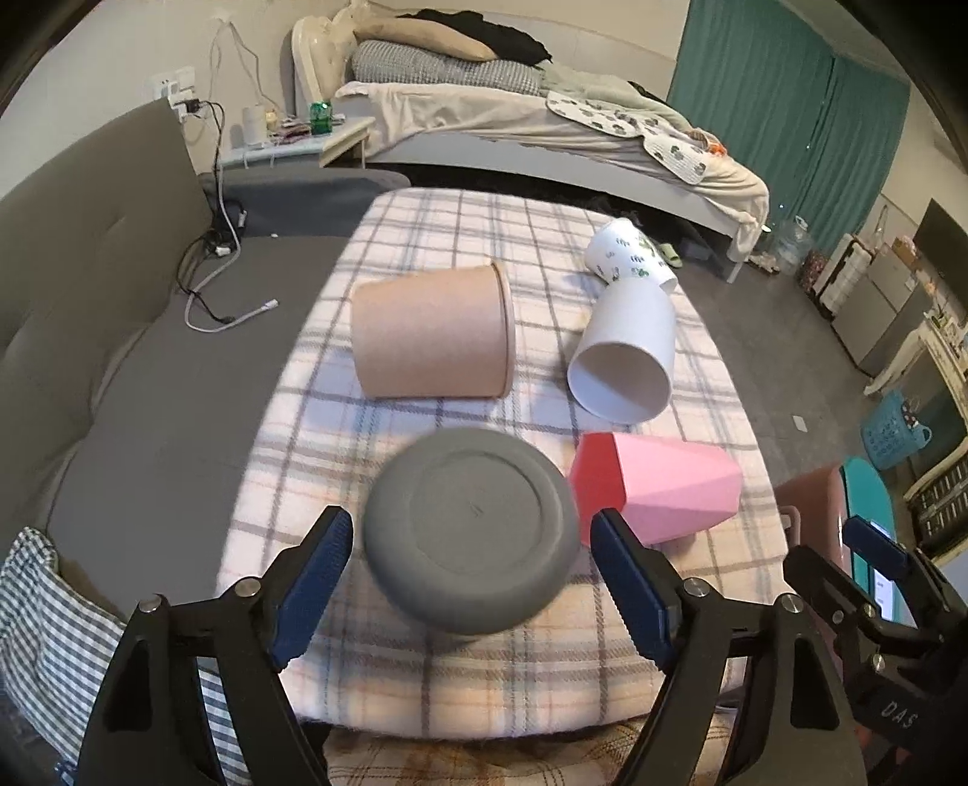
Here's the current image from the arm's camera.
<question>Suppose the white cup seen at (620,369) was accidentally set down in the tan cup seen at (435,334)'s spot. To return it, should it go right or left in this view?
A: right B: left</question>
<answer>A</answer>
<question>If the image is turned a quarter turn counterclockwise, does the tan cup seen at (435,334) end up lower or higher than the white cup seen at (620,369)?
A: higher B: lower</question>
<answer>B</answer>
